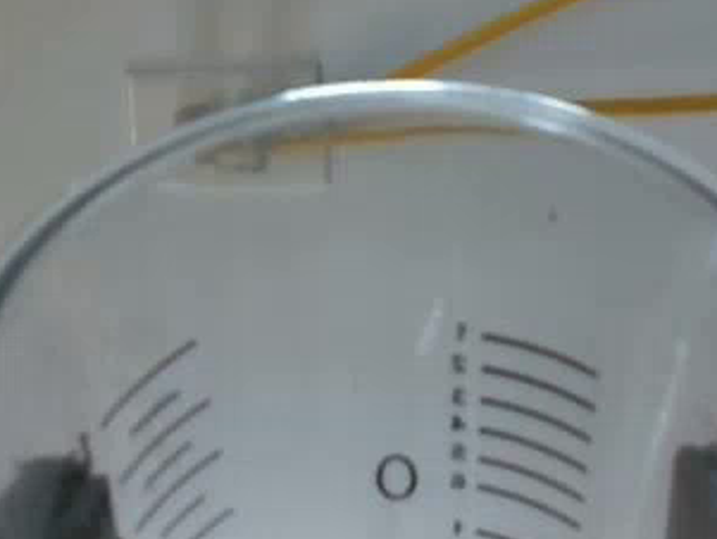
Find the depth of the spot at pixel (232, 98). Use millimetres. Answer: about 859mm
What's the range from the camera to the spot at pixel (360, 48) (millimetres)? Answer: about 860mm
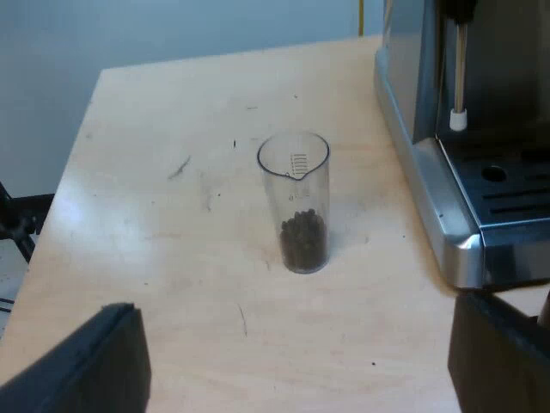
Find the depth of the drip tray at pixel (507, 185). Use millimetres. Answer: about 400mm
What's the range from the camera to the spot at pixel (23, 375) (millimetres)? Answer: about 86mm
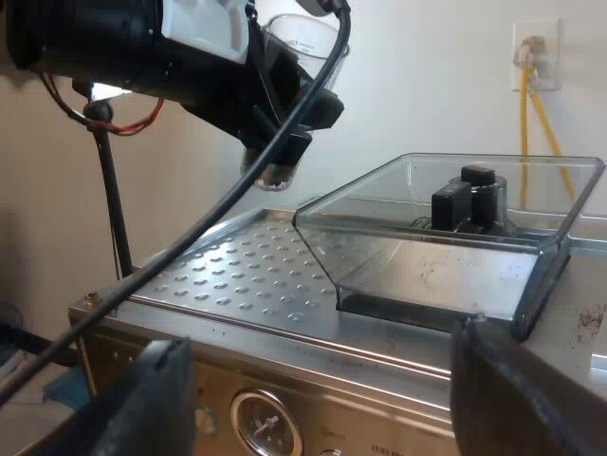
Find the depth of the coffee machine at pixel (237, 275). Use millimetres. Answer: about 396mm
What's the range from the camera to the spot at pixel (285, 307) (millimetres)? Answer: about 340mm
